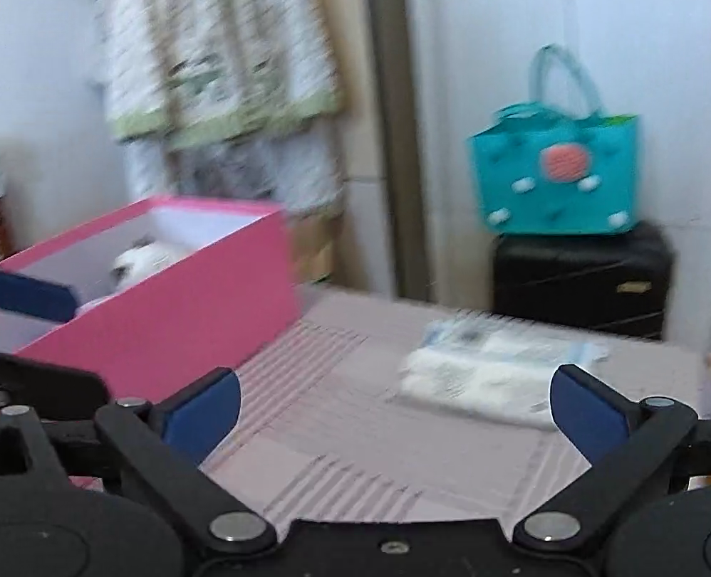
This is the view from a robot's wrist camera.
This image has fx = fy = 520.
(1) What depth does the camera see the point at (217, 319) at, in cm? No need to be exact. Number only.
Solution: 41
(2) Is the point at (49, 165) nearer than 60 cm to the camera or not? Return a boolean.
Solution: False
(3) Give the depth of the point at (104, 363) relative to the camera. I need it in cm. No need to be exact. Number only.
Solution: 32
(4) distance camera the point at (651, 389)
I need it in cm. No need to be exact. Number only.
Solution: 34
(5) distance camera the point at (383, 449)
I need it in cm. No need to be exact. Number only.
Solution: 33
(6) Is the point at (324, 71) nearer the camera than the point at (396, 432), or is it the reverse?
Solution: point at (396, 432)
